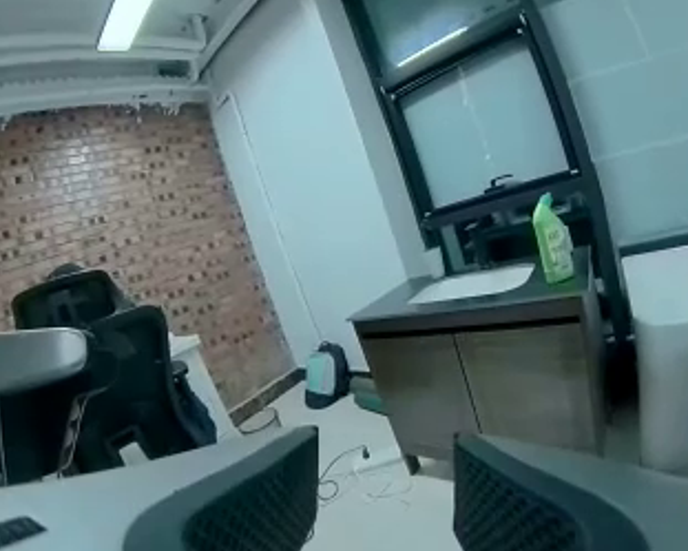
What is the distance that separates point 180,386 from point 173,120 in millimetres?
2009

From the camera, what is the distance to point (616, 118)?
3.707 ft

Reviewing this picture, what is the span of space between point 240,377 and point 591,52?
2.883m

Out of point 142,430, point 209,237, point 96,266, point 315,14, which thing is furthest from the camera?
point 209,237

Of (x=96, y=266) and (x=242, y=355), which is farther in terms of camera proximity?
(x=242, y=355)

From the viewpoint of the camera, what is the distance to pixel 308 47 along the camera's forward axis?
1675 mm

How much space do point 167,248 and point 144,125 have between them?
910 mm

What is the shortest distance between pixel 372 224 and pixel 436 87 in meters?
0.839

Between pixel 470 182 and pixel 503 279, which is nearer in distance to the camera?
pixel 503 279

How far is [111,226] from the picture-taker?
1934mm

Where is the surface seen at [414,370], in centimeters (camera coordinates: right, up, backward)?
(23.2, -32.1, -107.7)

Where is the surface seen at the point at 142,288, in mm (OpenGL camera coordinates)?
(-1291, -85, -2025)

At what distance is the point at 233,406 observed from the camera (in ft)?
7.604

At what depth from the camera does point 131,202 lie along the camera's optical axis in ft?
6.673

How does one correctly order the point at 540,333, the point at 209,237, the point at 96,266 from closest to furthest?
the point at 540,333
the point at 96,266
the point at 209,237

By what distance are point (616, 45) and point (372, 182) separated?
1355 millimetres

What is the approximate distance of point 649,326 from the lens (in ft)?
2.258

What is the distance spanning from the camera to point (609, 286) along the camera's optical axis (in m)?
1.314

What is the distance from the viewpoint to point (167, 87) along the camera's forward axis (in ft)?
7.149

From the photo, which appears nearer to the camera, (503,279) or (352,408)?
(503,279)

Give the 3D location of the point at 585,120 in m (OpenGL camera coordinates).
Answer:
(1.102, 0.732, -1.226)

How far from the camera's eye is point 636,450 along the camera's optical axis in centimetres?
84.9

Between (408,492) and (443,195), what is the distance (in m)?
1.509
